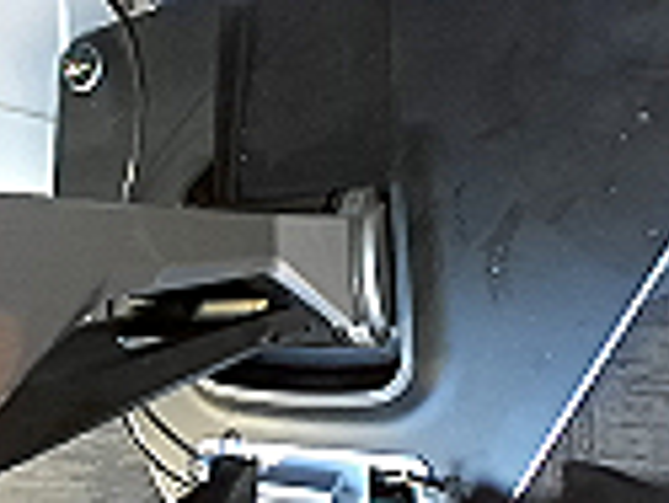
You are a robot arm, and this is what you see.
In camera coordinates, pixel (430, 275) has a depth of 39.3 centimetres.
Of pixel (163, 195) and pixel (516, 34), the camera is farther from pixel (163, 195).
A straight line from pixel (147, 61) to pixel (516, 34) would be 38.5 centimetres long.
Comparing pixel (147, 61) and pixel (564, 50), the more distant object is pixel (147, 61).
The camera is separated from pixel (88, 72) by 53.2 centimetres.
The direct distance between pixel (430, 275) and pixel (200, 104) works out to 29.8 centimetres.
The direct distance between pixel (88, 72) and pixel (564, 50) works out to 49.3 centimetres.
The z-distance from the camera to pixel (200, 104) is 49.0 centimetres.
